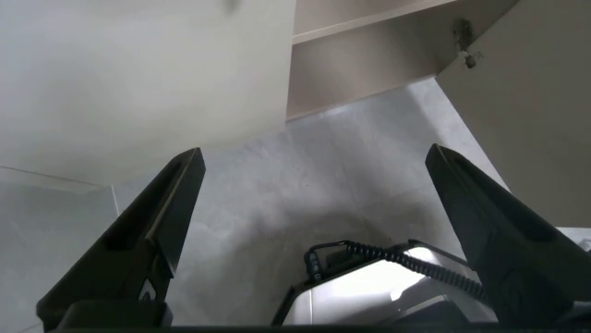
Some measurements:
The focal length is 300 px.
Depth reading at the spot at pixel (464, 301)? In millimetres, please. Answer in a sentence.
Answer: The distance between the lens and the spot at pixel (464, 301) is 517 mm.
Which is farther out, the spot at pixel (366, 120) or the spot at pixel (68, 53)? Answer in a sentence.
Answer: Measured from the camera, the farther of the spot at pixel (366, 120) and the spot at pixel (68, 53) is the spot at pixel (366, 120).
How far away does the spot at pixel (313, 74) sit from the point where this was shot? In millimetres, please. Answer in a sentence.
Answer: From the viewpoint of this photo, the spot at pixel (313, 74) is 717 mm away.
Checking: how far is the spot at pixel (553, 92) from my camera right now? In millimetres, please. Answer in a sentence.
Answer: Along the camera's viewing axis, the spot at pixel (553, 92) is 496 mm out.
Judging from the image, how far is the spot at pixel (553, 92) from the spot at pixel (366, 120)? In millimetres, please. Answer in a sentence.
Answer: The distance from the spot at pixel (553, 92) to the spot at pixel (366, 120) is 404 mm.
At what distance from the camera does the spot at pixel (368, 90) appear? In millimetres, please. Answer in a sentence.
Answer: From the viewpoint of this photo, the spot at pixel (368, 90) is 735 mm away.
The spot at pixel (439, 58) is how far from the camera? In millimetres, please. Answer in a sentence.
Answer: Relative to the camera, the spot at pixel (439, 58) sits at a depth of 725 mm.
